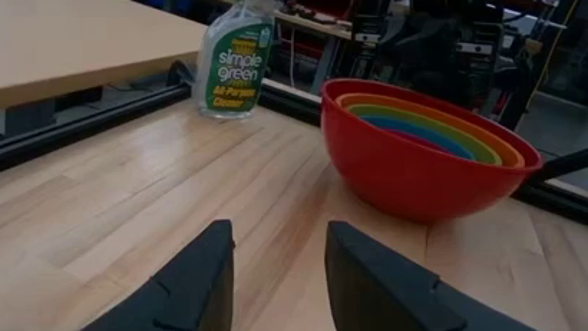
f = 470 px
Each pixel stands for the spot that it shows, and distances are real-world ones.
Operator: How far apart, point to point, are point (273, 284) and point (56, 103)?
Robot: Best guess: 409 mm.
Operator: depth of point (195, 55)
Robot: 842 mm or so.
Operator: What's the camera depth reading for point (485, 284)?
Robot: Maybe 470 mm.
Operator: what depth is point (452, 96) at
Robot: That's 688 mm.
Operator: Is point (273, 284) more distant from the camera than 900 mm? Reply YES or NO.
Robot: NO.
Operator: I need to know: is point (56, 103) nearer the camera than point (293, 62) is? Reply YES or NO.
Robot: YES.
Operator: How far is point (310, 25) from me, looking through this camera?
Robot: Roughly 2818 mm from the viewpoint.
